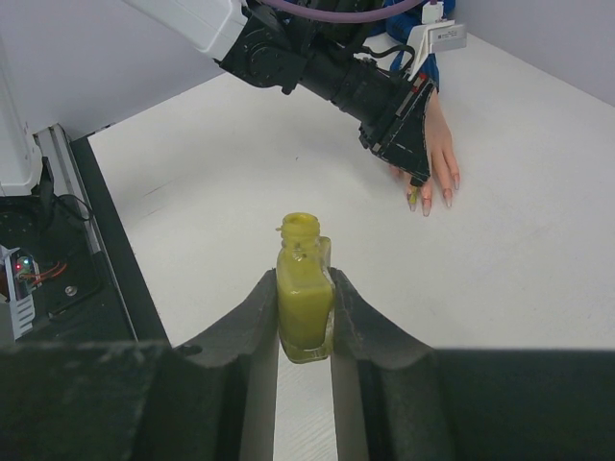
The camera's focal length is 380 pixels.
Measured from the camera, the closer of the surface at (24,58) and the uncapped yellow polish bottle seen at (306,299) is the uncapped yellow polish bottle seen at (306,299).
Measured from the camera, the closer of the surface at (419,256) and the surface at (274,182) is the surface at (419,256).
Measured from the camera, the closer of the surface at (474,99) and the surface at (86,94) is the surface at (474,99).
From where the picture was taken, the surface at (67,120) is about 71 cm away.
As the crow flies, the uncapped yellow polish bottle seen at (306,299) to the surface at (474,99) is 60 cm.
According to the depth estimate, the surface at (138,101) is 76 cm from the camera.
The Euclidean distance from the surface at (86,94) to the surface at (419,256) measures 67 cm.
